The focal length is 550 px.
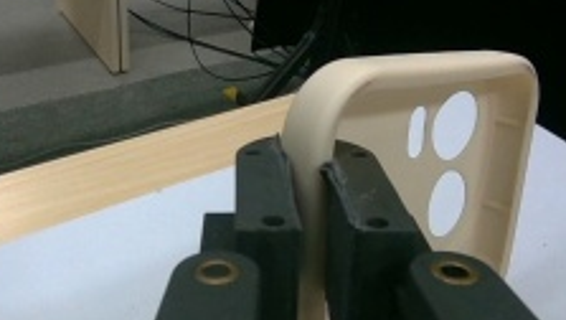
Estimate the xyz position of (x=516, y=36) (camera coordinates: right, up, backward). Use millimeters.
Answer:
(497, 263, -1190)

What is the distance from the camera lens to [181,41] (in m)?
2.044

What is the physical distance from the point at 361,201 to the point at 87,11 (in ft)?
6.379

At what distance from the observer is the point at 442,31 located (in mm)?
1336

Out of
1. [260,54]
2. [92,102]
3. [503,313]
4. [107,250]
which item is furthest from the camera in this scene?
[260,54]

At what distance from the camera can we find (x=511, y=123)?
7.26 inches

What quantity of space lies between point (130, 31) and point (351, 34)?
91.0cm

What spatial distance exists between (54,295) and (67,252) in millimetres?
37

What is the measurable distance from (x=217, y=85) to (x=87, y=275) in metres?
1.519

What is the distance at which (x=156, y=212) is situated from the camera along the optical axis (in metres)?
0.420

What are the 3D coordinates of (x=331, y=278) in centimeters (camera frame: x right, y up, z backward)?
(0.8, -2.0, -9.4)

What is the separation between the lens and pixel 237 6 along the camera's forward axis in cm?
210.5

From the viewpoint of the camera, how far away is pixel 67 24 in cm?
203.9

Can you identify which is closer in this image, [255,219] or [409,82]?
[255,219]

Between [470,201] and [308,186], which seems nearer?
[308,186]

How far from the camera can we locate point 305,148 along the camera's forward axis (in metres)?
0.105

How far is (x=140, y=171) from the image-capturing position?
0.486 m

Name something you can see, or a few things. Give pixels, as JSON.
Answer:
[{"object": "case", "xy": [409, 118]}]
